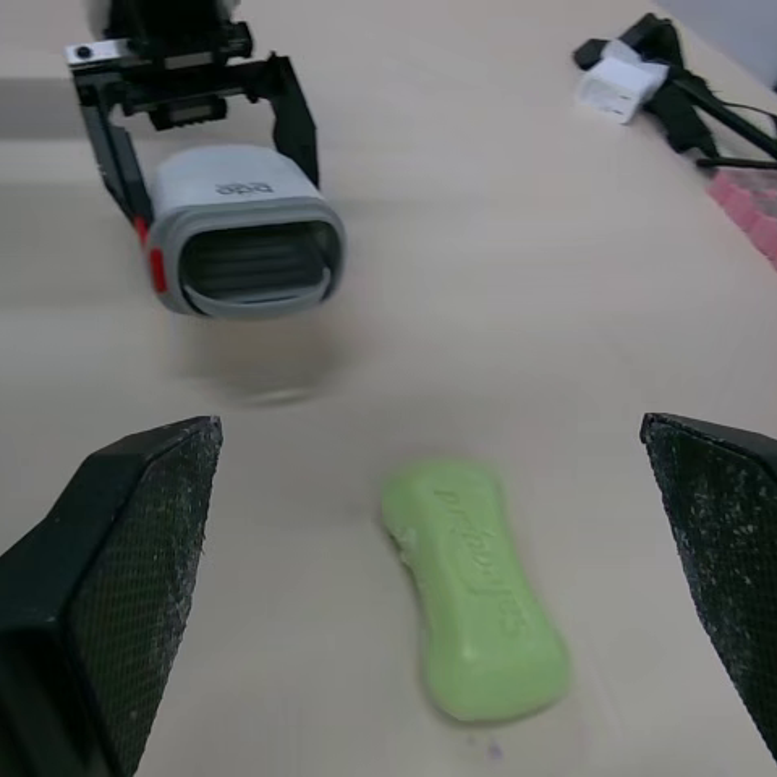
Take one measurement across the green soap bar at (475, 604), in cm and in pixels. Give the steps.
Real size ≈ 8.0 cm
Endpoints: (428, 462), (513, 717)
Size in pixels = √((513 - 428)² + (717 - 462)²) = 269 px
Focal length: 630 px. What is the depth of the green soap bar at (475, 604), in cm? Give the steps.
Depth = focal length × real size / size in pixels = 630 × 8.0 / 269 = 18.7 cm
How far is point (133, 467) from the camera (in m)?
0.072
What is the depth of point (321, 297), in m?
0.234
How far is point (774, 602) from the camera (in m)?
0.070
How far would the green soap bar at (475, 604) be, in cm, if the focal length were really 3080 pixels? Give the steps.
Depth = focal length × real size / size in pixels = 3080 × 8.0 / 269 = 91.6 cm
